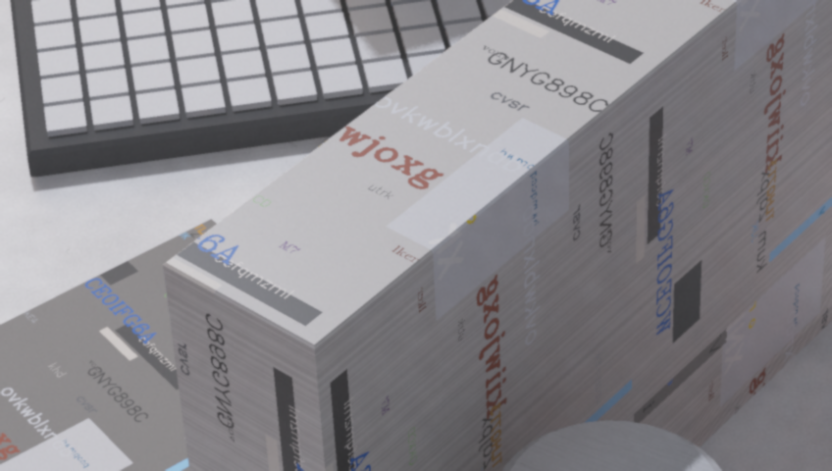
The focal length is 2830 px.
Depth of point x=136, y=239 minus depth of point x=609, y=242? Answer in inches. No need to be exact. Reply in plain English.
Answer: Close to 9 in.
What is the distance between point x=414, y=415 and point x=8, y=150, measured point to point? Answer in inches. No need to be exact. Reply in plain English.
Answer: That's roughly 15 in.
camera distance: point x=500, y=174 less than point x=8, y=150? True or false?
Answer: true
